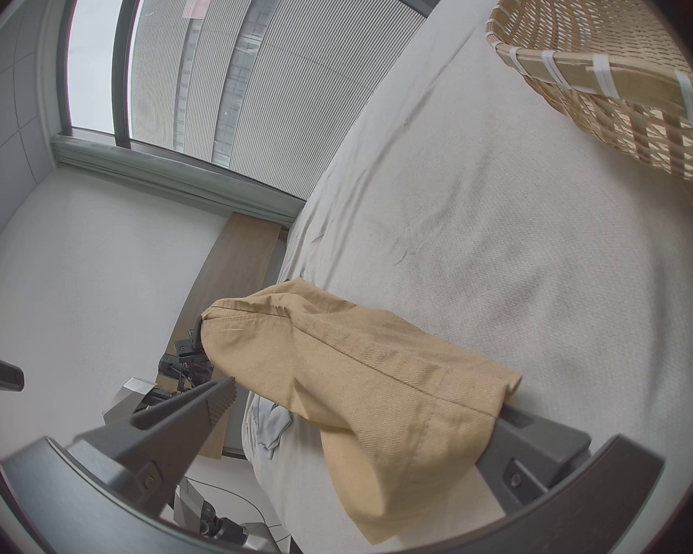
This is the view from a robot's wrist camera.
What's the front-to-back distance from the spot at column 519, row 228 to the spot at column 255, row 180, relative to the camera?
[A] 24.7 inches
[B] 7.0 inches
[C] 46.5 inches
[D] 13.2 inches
[C]
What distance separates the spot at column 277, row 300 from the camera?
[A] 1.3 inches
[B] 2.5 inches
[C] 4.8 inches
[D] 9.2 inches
[D]
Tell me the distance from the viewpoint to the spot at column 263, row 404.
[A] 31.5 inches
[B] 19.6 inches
[B]
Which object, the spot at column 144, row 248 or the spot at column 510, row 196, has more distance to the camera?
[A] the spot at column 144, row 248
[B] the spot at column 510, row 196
[A]
